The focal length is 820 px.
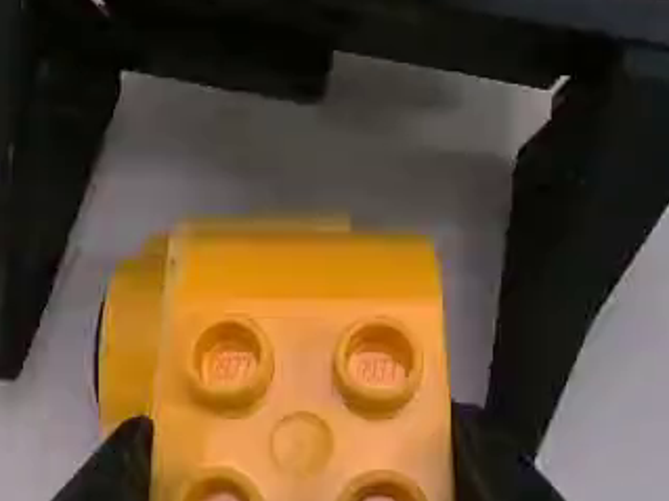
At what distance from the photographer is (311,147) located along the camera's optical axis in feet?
0.665

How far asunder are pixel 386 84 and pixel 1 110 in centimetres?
10.6

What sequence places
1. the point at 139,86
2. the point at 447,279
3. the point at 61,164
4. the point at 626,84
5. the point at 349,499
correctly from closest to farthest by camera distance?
the point at 349,499, the point at 626,84, the point at 61,164, the point at 447,279, the point at 139,86

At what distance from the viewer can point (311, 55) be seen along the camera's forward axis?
0.571 ft

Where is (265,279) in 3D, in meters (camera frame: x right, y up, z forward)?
(-0.008, -0.003, 0.096)

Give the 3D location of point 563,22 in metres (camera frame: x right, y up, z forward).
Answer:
(0.037, 0.037, 0.131)

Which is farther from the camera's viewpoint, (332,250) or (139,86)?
(139,86)

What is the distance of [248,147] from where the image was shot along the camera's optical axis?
202 millimetres

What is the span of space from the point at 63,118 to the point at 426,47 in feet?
0.240

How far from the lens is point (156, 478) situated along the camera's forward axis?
0.086 meters

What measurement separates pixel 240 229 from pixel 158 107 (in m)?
0.113

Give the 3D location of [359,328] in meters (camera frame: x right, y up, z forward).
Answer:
(0.003, -0.008, 0.091)

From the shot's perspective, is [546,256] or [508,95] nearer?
[546,256]

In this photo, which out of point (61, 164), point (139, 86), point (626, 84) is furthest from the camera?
point (139, 86)

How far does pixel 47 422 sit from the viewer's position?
16.6 cm

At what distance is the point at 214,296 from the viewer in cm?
9.5

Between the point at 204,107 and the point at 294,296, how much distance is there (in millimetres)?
124

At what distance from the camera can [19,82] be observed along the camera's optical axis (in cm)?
13.8

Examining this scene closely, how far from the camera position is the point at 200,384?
8.8 centimetres

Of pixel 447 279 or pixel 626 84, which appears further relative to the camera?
pixel 447 279

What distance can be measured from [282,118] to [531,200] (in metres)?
0.071

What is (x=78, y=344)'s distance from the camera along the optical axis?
174 millimetres
